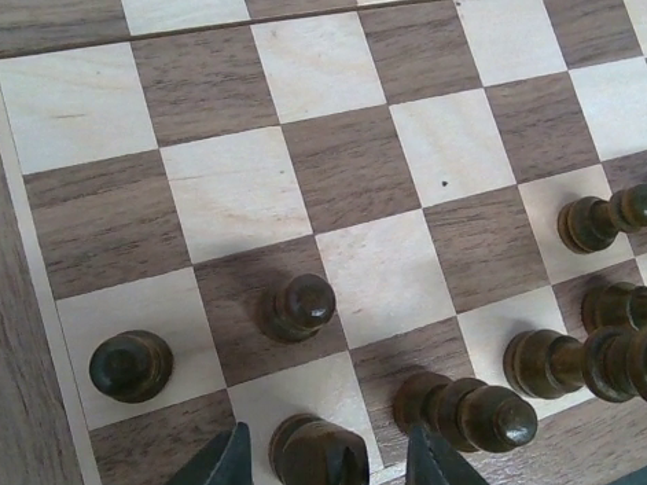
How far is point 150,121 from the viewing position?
132mm

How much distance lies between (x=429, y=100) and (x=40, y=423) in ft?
0.41

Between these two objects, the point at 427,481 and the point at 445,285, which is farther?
the point at 445,285

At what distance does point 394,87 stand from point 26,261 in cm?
10.2

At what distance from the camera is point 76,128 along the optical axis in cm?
12.7

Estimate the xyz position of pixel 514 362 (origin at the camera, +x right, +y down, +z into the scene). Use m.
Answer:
(0.049, 0.031, 0.136)

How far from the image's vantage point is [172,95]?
0.14 m

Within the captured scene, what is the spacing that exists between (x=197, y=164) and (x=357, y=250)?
0.147 feet

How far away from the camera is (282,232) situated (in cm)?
13.3

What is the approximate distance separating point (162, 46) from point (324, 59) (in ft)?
0.14

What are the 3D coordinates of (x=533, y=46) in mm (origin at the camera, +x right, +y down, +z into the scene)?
(63, -59, 164)

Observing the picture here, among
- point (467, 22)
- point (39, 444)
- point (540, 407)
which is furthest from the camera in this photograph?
point (467, 22)

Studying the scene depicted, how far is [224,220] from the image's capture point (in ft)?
0.43

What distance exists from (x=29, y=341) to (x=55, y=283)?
0.01m

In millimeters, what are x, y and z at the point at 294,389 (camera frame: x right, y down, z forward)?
(-7, 35, 125)

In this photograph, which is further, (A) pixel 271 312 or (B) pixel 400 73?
(B) pixel 400 73

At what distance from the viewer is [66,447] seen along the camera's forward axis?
0.11 meters

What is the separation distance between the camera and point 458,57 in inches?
6.17

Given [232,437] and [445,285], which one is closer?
[232,437]

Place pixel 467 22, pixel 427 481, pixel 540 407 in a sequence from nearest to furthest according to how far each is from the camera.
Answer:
1. pixel 427 481
2. pixel 540 407
3. pixel 467 22

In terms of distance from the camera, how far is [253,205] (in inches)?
5.24

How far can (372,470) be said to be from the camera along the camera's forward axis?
4.93 inches

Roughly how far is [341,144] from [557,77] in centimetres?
7.3
